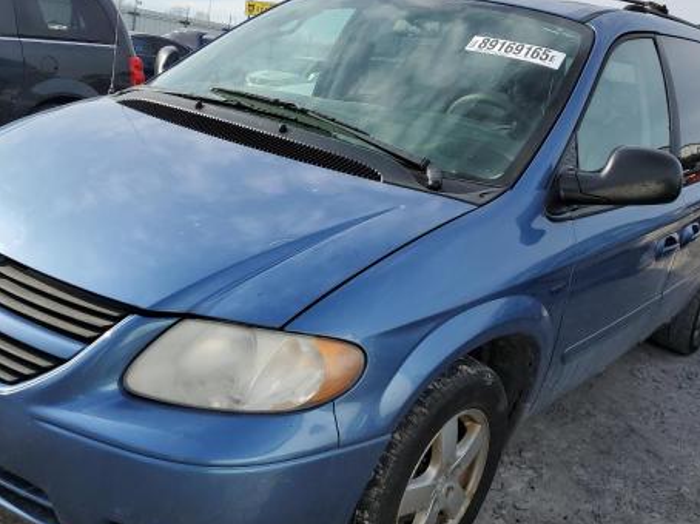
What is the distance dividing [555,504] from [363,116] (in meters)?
1.56

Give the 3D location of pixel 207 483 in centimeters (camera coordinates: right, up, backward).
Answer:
(-29, -46, -164)

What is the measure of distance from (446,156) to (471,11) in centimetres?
74

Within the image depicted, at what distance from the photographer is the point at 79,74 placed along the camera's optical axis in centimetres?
612

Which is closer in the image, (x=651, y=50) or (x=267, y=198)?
(x=267, y=198)

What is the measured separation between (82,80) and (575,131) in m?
4.65

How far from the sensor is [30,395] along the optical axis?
1705 millimetres

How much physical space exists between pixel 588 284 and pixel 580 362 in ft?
1.29

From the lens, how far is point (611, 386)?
4169 millimetres

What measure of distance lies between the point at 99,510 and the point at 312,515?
1.53 ft

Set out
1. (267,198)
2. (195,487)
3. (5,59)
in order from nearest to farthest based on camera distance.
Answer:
(195,487), (267,198), (5,59)

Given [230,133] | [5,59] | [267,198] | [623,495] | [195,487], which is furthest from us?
[5,59]

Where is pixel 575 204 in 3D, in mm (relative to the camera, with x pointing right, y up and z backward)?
(679, 174, -2445)

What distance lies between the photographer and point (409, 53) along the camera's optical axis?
279cm

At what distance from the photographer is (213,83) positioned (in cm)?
292

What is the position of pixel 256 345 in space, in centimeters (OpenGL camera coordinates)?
(-20, -18, -172)

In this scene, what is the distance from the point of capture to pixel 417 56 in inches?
109

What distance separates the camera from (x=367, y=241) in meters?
1.93

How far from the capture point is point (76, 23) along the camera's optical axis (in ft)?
20.2

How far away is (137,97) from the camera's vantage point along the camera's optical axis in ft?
9.23

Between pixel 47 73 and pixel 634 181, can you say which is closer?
pixel 634 181

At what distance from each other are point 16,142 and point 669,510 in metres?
2.64
